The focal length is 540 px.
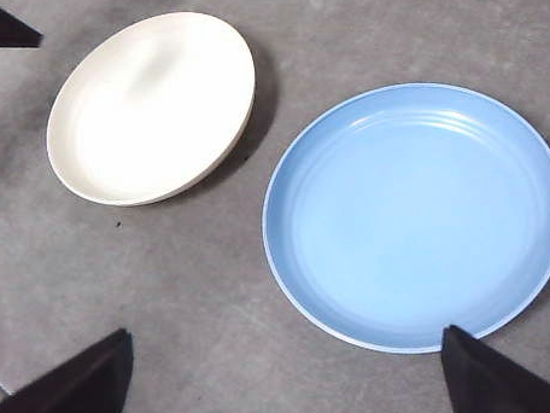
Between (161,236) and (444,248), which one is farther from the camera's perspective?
(161,236)

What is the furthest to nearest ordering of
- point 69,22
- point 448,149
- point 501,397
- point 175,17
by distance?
1. point 69,22
2. point 175,17
3. point 448,149
4. point 501,397

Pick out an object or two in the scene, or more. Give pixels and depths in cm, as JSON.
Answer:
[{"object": "blue plate", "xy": [417, 216], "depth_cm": 38.0}]

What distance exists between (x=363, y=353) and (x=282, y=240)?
96 millimetres

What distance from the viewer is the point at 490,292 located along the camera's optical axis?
34.2cm

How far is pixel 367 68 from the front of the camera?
0.46 meters

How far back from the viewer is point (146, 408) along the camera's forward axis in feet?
1.26

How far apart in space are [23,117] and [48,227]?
0.462ft

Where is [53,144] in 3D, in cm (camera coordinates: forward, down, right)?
(48.8, -5.5, -19.5)

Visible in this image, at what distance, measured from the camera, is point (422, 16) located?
0.46m

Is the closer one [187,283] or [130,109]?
[187,283]

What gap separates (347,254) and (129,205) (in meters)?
0.18

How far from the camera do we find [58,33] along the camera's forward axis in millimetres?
599

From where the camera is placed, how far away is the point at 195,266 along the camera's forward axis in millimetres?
423

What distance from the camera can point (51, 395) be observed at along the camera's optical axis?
0.298ft

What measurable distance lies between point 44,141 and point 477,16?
40.9 cm

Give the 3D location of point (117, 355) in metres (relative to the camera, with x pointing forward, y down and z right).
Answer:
(0.112, 0.030, -0.032)

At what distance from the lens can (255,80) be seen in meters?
0.49
